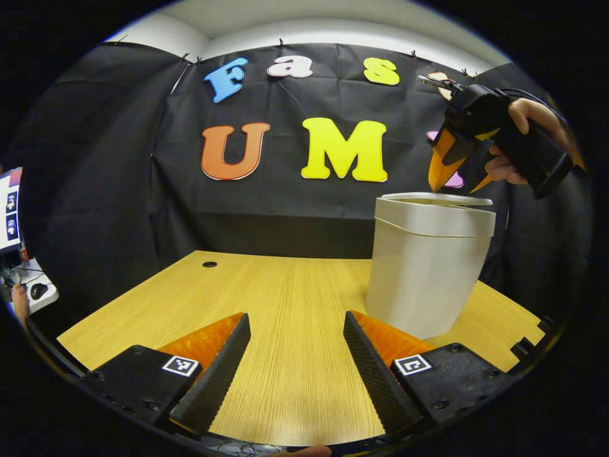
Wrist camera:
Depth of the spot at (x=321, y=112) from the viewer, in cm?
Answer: 72.3 cm
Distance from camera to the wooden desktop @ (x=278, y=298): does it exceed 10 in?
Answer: Yep
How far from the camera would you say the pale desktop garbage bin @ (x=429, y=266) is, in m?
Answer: 0.239 m
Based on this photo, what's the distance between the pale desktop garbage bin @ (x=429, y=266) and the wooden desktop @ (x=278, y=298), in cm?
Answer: 33.2 cm
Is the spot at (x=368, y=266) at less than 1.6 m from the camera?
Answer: Yep
